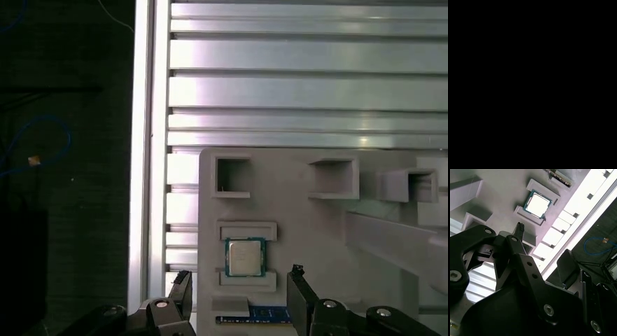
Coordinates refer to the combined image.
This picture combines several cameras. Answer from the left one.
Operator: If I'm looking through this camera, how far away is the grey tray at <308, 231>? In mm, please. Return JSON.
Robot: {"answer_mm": 273}
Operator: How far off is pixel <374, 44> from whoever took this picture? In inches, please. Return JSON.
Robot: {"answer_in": 11.3}
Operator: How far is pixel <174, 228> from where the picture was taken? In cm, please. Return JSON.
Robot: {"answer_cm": 28.4}
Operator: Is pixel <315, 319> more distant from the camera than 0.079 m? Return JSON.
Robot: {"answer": true}
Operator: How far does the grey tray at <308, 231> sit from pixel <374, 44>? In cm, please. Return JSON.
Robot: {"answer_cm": 20.6}
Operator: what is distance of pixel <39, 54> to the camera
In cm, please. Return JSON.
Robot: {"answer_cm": 117.7}
